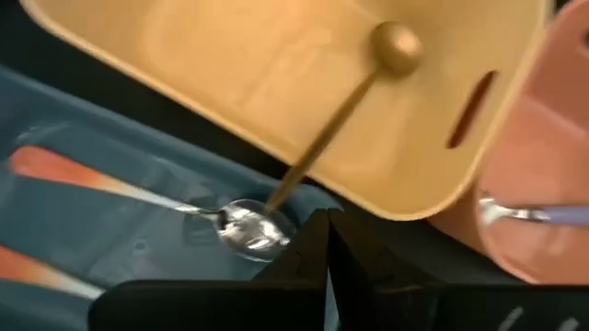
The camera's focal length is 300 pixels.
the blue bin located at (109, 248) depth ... 18cm
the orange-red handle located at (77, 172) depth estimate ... 18cm
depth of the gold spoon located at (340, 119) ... 20cm
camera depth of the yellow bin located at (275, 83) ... 20cm
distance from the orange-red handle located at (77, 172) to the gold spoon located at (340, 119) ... 17cm
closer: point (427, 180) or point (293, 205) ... point (427, 180)
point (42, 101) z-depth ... 16cm
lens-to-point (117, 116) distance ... 18cm
